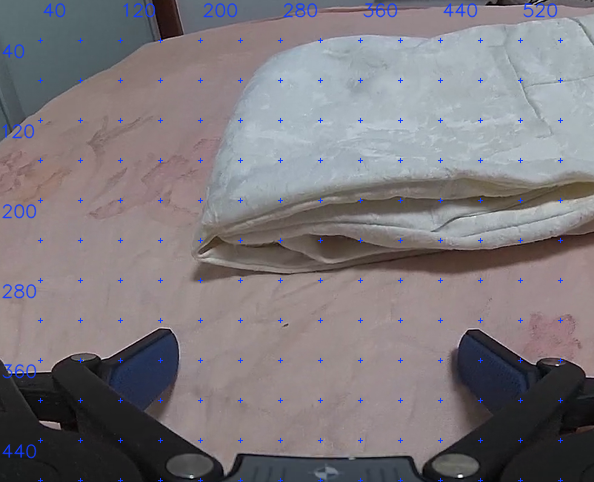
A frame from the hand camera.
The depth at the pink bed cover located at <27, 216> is 27.9 cm.
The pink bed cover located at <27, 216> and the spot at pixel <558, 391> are 32.1 cm apart.
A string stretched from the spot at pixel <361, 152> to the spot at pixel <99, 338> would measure 14.2 cm.
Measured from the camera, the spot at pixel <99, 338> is 18.3 cm away.
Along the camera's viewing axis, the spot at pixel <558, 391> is 7.9 cm out.
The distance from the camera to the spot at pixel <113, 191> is 29.2 cm.
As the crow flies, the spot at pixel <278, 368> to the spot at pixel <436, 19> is 58.7 cm.
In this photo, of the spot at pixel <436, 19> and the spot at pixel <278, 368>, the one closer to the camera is the spot at pixel <278, 368>.
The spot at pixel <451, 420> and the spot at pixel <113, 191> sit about 25.5 cm from each other.
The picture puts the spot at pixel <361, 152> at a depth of 19.3 cm.
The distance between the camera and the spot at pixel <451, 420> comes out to 13.1 cm.
